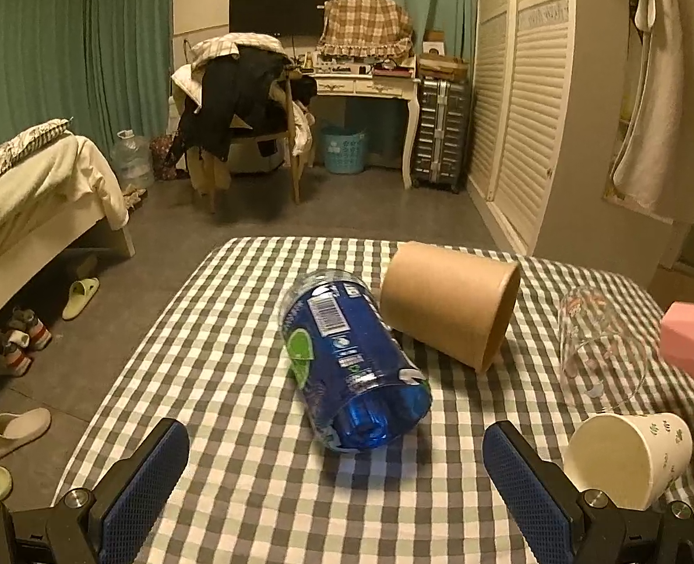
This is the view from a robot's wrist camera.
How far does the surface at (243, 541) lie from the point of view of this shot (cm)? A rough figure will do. 15 cm.
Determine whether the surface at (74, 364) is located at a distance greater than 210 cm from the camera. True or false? False.
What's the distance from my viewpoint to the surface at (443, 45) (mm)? 2001 mm.
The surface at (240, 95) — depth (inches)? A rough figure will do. 50 in.
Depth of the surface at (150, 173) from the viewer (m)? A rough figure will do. 2.31 m.
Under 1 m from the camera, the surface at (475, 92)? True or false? False.
